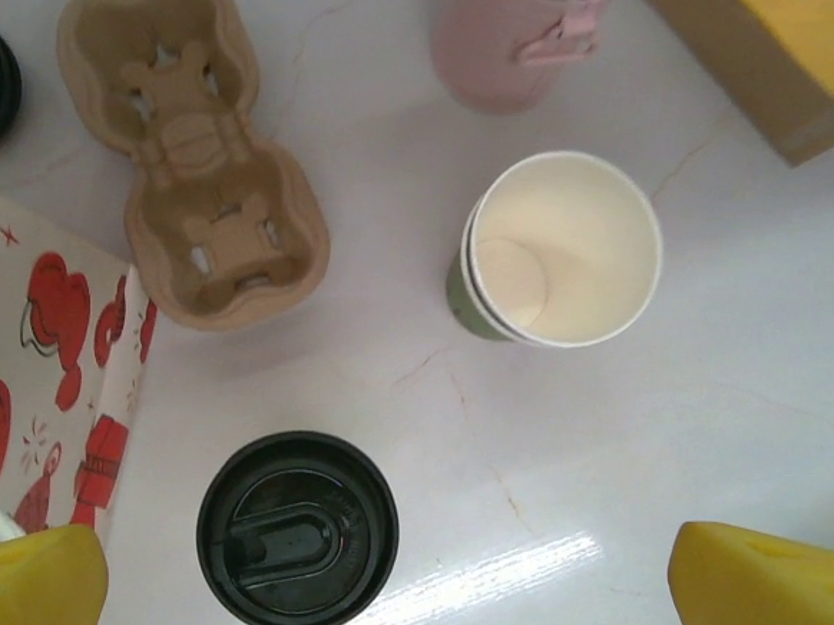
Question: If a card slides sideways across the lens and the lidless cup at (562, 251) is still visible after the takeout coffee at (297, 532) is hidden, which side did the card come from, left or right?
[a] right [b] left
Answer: b

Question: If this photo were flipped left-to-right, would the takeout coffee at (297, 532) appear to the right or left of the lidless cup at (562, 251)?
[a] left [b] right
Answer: b

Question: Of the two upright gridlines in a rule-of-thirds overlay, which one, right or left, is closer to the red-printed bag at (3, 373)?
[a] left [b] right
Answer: a

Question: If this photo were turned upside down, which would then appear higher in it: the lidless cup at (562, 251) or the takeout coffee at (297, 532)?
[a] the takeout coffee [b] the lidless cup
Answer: a

